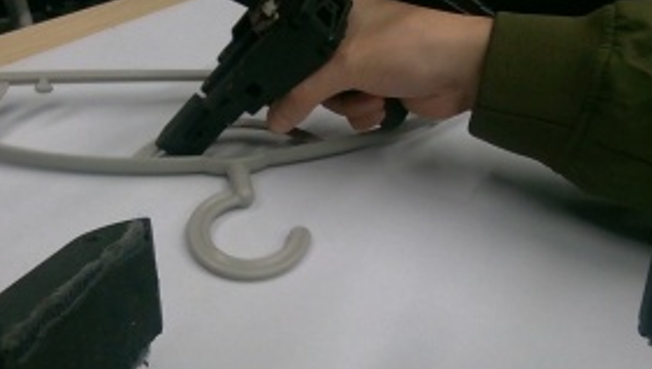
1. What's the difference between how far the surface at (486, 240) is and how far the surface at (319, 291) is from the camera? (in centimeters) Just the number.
3.9
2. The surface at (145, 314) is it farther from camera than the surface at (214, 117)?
No.
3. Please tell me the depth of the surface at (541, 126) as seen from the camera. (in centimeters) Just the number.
27.0
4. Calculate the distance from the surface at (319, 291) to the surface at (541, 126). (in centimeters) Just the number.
14.9
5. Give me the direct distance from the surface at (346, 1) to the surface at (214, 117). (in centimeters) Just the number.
10.0
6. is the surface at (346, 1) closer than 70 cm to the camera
Yes.
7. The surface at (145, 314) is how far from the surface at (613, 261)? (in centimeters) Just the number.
28.9
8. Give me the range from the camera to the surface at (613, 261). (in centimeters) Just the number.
28.9
